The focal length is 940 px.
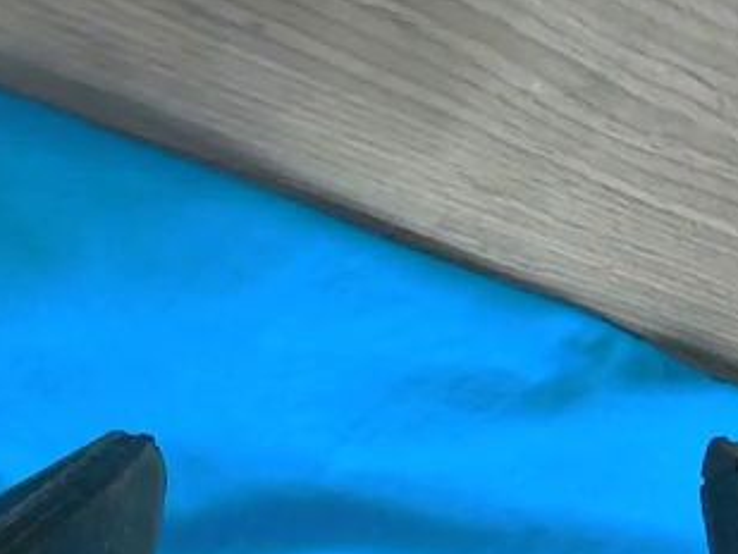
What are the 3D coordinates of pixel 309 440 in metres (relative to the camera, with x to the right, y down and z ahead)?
(-0.014, 0.038, 0.219)

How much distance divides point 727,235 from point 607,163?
4.1cm

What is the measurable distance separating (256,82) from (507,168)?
54 millimetres

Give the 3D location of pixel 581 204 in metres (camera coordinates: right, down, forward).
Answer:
(0.046, -0.016, 0.202)

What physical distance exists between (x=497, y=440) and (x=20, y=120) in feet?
0.430

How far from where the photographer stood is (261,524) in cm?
22.6

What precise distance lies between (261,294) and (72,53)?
5.8 cm

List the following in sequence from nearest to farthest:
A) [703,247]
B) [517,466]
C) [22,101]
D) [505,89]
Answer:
[22,101], [505,89], [703,247], [517,466]

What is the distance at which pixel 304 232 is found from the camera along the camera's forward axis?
18.8 centimetres

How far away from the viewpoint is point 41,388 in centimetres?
19.4

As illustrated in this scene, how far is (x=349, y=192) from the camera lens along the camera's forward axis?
0.619 ft

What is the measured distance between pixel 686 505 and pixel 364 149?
0.497ft

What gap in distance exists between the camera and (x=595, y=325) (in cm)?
21.9

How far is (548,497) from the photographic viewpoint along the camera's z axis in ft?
0.806

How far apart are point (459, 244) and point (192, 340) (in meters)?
0.059

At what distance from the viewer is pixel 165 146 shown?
0.176 metres

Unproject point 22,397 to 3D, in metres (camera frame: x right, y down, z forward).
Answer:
(-0.069, 0.025, 0.194)

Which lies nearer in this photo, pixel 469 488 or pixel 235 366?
pixel 235 366

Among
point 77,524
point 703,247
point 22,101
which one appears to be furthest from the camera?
point 703,247

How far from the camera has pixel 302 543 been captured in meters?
0.231

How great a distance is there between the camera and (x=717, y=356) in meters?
0.239

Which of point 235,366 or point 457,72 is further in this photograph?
point 235,366

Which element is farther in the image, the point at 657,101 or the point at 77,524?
the point at 657,101
